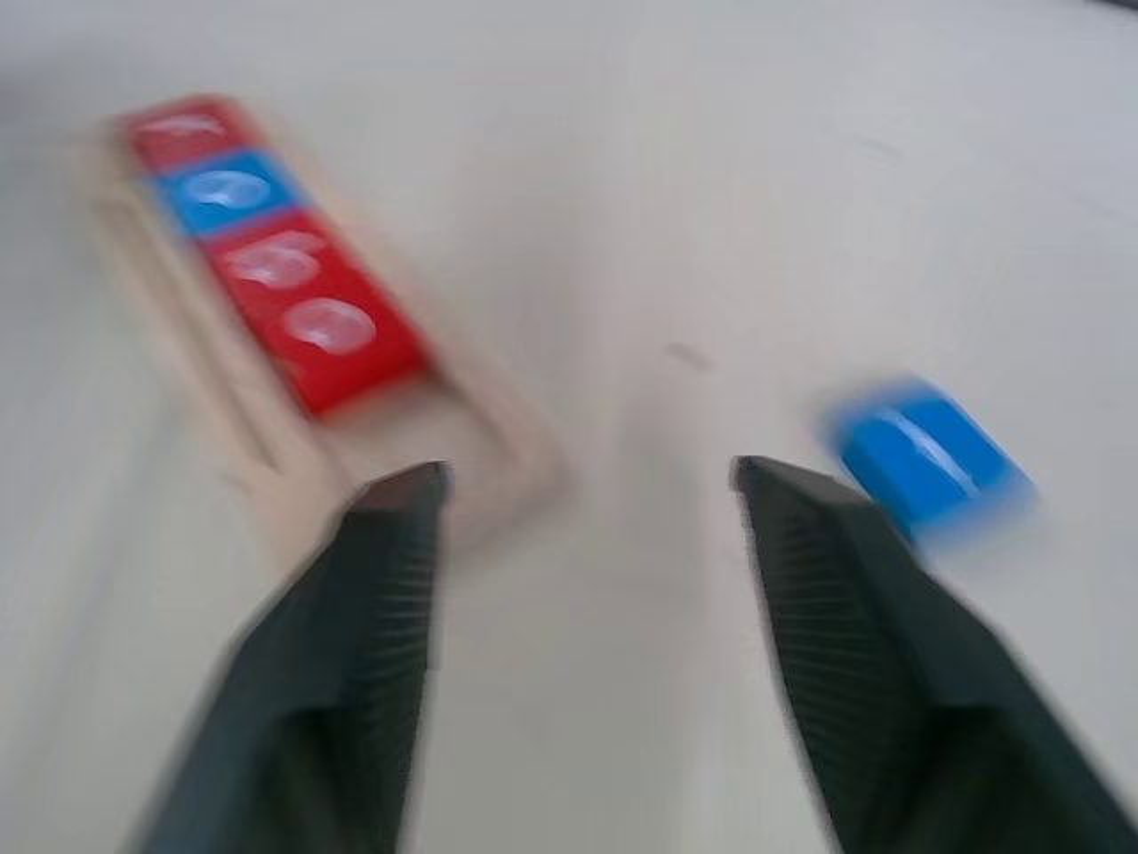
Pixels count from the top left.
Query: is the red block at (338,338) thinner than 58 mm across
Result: Yep
